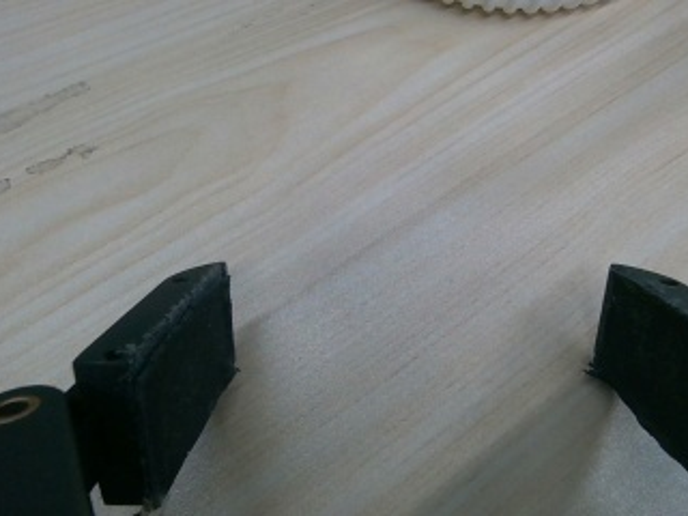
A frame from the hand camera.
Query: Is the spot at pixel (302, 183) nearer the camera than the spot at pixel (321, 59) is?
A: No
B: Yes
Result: B
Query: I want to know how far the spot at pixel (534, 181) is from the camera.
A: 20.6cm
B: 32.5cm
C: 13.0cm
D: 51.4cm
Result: C
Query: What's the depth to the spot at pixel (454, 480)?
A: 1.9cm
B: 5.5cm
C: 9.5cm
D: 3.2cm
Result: C
